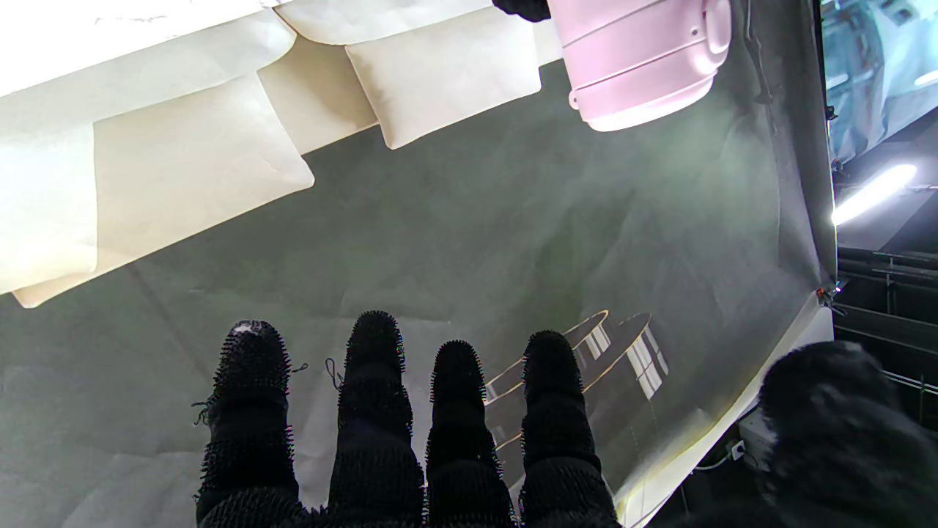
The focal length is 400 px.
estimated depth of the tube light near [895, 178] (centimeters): 299.6
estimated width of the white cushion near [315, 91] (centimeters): 12.0
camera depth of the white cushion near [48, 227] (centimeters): 40.4
